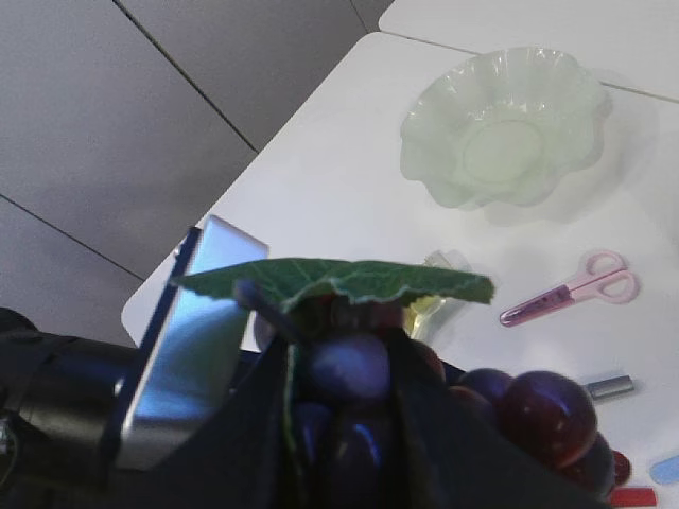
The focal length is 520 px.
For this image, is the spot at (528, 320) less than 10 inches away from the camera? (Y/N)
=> N
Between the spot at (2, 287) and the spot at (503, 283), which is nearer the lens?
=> The spot at (503, 283)
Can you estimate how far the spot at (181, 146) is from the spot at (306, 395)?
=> 44.3 inches
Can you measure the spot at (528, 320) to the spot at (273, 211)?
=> 15.8 inches
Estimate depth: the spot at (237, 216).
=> 31.4 inches
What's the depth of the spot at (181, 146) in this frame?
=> 45.1 inches
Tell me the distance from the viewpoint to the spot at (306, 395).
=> 3.9 inches
